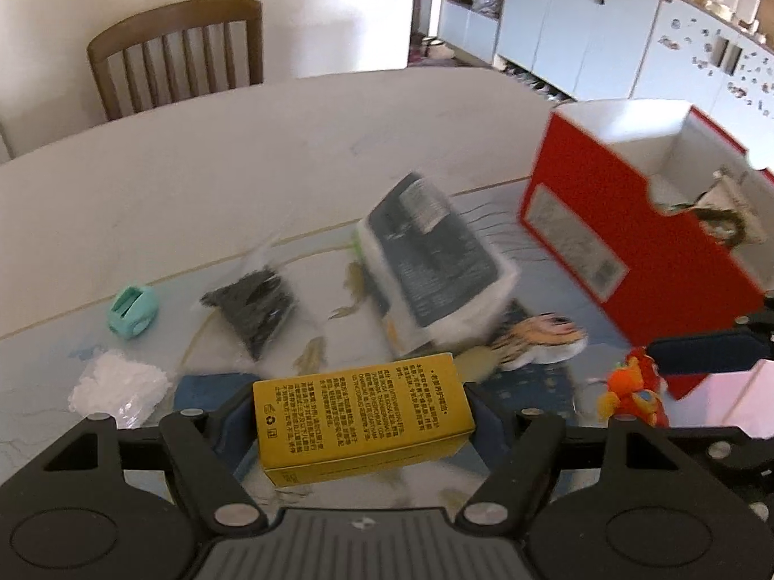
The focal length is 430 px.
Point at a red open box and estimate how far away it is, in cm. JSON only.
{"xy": [644, 245], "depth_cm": 23.4}
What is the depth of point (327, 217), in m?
0.335
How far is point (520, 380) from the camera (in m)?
0.248
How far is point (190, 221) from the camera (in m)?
0.326
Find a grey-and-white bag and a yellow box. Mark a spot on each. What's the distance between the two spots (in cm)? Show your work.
Grey-and-white bag: at (432, 264), depth: about 25.1 cm
Yellow box: at (360, 418), depth: about 12.9 cm
Gap in the image plane: about 6.9 cm
Depth gap = 25.1 - 12.9 = 12.2 cm
Straight-line distance = sqrt(gap in the image plane^2 + depth gap^2) = sqrt(6.9^2 + 12.2^2) = 14.0 cm
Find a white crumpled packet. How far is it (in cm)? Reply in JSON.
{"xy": [117, 394], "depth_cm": 20.5}
